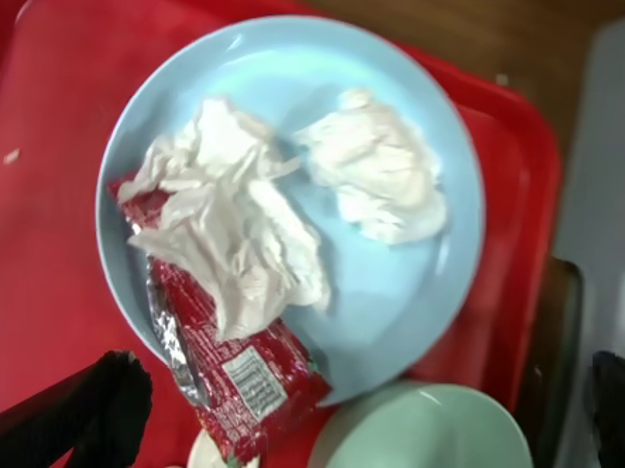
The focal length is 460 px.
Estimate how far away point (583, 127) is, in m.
0.30
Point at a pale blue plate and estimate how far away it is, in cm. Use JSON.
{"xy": [277, 61], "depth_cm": 22.8}
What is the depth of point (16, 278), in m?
0.19
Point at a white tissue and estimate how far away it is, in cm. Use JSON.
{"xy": [233, 236], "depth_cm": 19.1}
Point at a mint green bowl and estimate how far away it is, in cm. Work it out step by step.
Pixel: (421, 425)
Opposite edges: (326, 425), (517, 425)
Size in the image = 517 - 326 = 191 px
True size ~ 9.6 cm
Distance from the camera = focal length * true size / size in the image = 460 * 9.6 / 191 = 23.1 cm
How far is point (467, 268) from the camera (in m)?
0.25
